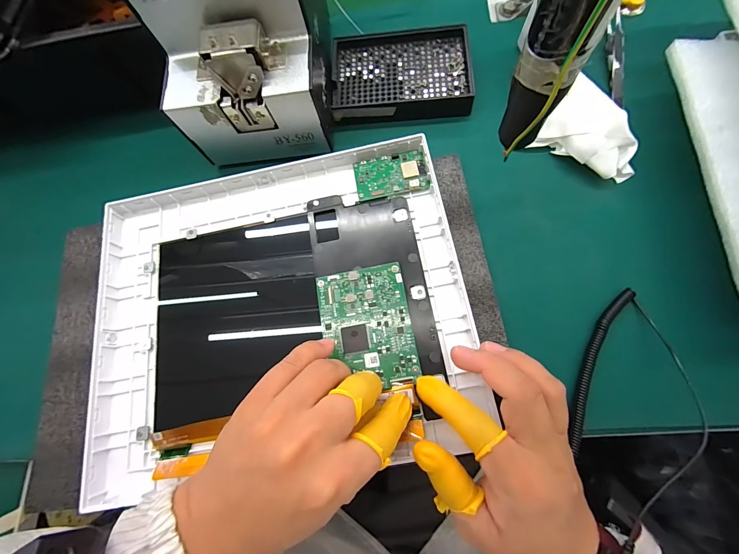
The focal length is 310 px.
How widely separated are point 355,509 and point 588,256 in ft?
1.315

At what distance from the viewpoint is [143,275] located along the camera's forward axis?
0.290 metres

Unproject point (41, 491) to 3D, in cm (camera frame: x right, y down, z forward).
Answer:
(-26.9, 17.6, 25.5)

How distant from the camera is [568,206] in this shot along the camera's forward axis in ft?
0.905

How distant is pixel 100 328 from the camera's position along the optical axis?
0.872 ft

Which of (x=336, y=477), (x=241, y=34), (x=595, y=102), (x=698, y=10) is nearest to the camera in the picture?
(x=336, y=477)

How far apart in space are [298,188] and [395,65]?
164 millimetres

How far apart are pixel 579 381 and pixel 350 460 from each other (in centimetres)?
18.4

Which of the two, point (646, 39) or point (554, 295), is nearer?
point (554, 295)

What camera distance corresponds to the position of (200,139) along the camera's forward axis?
0.284 metres

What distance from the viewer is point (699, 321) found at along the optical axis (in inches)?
9.63

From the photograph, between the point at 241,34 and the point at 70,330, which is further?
the point at 70,330

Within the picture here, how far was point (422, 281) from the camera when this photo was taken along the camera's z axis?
25.2cm

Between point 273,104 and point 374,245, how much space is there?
0.139 meters

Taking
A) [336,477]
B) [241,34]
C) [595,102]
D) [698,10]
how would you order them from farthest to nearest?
[698,10] → [595,102] → [241,34] → [336,477]

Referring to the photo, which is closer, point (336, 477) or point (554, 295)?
point (336, 477)

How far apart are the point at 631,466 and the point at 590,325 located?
1.484 ft

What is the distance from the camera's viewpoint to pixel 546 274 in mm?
264

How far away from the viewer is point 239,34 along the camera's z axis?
225 millimetres

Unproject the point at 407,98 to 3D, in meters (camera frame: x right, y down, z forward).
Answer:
(0.038, -0.176, 0.307)

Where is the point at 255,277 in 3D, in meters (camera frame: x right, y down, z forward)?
(-0.419, 0.001, 1.144)

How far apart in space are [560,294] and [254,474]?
0.834ft

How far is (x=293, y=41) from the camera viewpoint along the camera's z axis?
24.9cm
